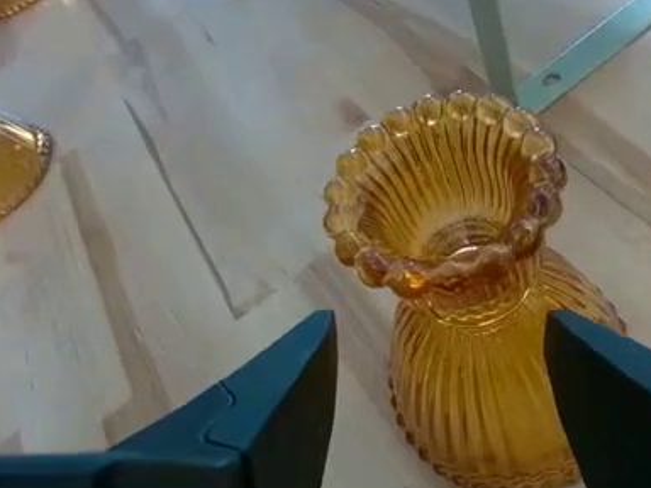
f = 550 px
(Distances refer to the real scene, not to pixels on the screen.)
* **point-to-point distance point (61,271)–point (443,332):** 0.190 m
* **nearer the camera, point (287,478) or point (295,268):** Point (287,478)
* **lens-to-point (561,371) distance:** 0.093 m
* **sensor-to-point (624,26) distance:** 0.202 m
